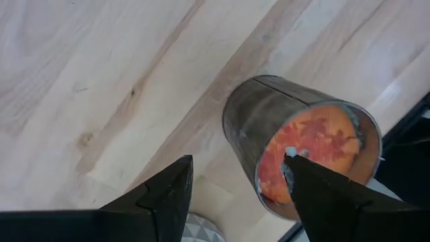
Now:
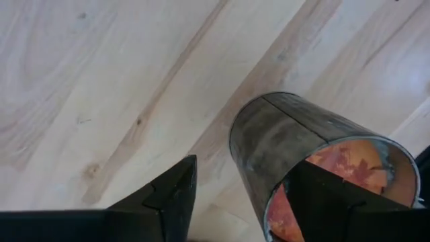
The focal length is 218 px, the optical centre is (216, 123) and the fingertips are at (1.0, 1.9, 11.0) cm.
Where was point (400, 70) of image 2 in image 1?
[371, 55]
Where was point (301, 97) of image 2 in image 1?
[286, 78]
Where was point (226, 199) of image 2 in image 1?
[213, 171]
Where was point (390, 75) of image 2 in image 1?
[361, 59]
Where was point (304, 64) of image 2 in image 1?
[286, 44]
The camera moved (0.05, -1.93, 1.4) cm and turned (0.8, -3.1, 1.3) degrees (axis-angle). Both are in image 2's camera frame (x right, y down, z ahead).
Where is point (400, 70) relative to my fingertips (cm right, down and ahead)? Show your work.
Same point in image 1: (371, 55)
Lens distortion: small
Without the rotation = (371, 55) rotated by (-0.8, 3.1, -1.3) degrees = (387, 52)
Parallax in y = 52 − 70 = -18 px
Pixels from centre = 52 − 123 = -71 px
Depth = (focal length × move down − pixels from centre × move ahead) / parallax = (218 × (-1.93) − (-71) × 1.4) / (-18) = (-420.74 − (-99.4)) / (-18) = -321.34 / (-18) = 17.9 cm
Right of the camera ≈ 15.3 cm
Down from the camera ≈ -4.3 cm
Offset = (right, down, depth) − fingertips = (15.3, -4.3, 17.9) − (1.0, 1.9, 11.0) = (14.3, -6.2, 6.9) cm
Between the fingers? no
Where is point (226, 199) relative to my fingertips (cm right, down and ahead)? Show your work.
Same point in image 1: (213, 171)
Lens distortion: small
Without the rotation = (213, 171) rotated by (-0.8, 3.1, -1.3) degrees = (226, 174)
Parallax in y = 174 − 199 = -25 px
Pixels from centre = 174 − 123 = 51 px
Depth = (focal length × move down − pixels from centre × move ahead) / parallax = (218 × (-1.93) − 51 × 1.4) / (-25) = (-420.74 − 71.4) / (-25) = -492.14 / (-25) = 19.7 cm
Right of the camera = (x − centre x) × depth / focal length = (226 − 216) × 19.7 / 218 = 0.9 cm
Down from the camera = (y − centre y) × depth / focal length = (199 − 123) × 19.7 / 218 = 6.9 cm
Offset = (right, down, depth) − fingertips = (0.9, 6.9, 19.7) − (1.0, 1.9, 11.0) = (-0.1, 5.0, 8.7) cm
Between the fingers? no
